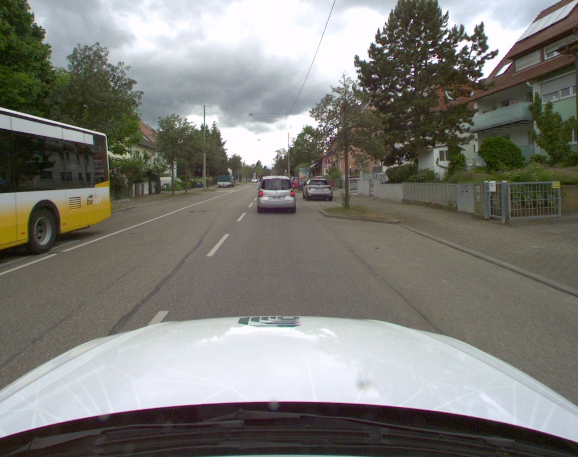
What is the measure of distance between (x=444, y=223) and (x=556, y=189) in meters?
4.18

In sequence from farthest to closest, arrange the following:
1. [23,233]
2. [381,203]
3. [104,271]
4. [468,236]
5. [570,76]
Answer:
1. [570,76]
2. [381,203]
3. [468,236]
4. [23,233]
5. [104,271]

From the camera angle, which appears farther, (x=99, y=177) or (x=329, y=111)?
(x=329, y=111)

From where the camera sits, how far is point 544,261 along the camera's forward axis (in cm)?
702

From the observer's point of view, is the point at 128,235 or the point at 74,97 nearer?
the point at 128,235

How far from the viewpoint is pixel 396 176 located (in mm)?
21671

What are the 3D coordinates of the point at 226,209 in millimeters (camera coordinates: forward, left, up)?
(18291, 3155, 976)

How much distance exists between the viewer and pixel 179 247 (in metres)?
8.49

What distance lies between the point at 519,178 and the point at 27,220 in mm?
14536

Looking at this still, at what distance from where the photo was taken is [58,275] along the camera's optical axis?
20.0 feet

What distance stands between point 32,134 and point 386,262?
24.2 feet

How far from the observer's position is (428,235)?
10286 millimetres

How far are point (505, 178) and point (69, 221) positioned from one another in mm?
13666

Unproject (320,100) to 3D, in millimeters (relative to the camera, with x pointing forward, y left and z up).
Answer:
(15791, -1329, 5460)

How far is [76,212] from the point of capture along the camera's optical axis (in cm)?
886

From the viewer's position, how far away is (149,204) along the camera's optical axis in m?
22.4

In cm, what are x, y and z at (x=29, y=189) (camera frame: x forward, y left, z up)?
(786, 574, 85)

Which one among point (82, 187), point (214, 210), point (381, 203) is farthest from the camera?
point (381, 203)

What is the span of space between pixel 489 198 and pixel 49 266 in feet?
40.7

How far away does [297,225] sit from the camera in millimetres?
12151

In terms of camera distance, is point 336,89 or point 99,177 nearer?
point 99,177

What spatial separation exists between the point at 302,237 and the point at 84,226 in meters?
5.54

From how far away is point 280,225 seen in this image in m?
12.1
